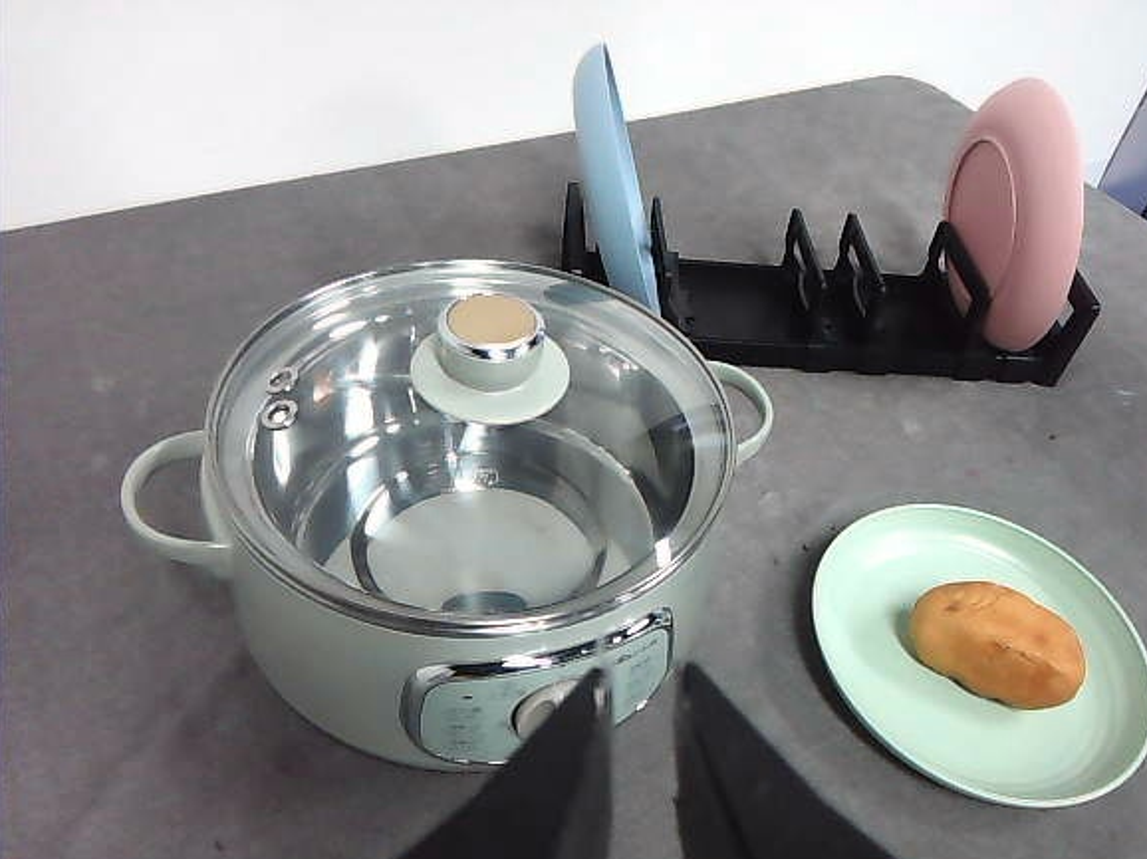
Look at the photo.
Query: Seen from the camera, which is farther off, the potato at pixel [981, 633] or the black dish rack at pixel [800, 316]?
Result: the black dish rack
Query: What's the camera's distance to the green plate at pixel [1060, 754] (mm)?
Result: around 499 mm
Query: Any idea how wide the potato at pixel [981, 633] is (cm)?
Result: around 5.9 cm
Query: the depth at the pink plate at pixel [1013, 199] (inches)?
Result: around 24.9 in
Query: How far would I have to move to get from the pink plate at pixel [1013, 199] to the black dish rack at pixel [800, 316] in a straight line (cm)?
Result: around 17.8 cm
